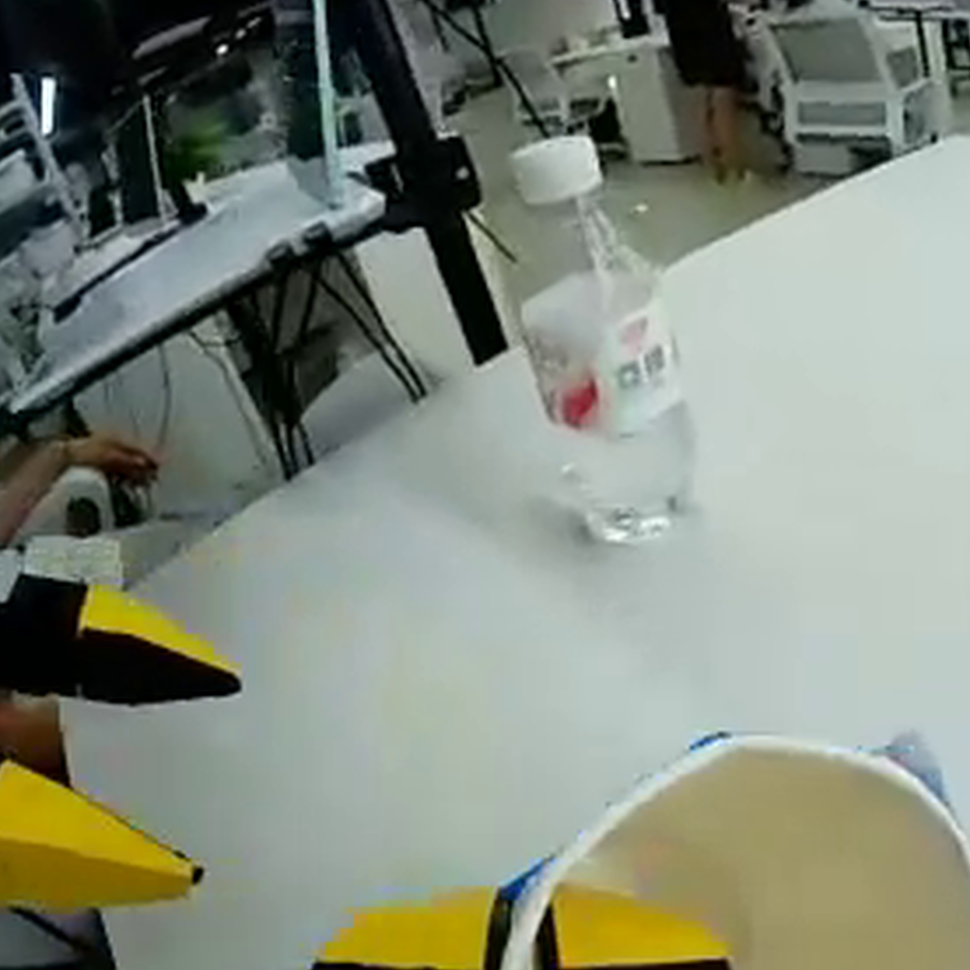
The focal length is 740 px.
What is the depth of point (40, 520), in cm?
92.7
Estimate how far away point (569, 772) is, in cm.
25.1
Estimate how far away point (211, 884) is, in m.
0.251
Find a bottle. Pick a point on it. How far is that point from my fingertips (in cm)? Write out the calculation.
Where the fingertips would meet: at (561, 859), depth ~ 12.8 cm
Bottle: at (593, 330), depth ~ 26.2 cm
Forward = object depth - fingertip depth = 26.2 - 12.8 = 13.4 cm
Right of the fingertips ~ 2.3 cm
Down from the fingertips ~ -13.9 cm
Total distance = sqrt(forward**2 + right**2 + down**2) = sqrt(13.4**2 + 2.3**2 + (-13.9)**2) = 19.4 cm
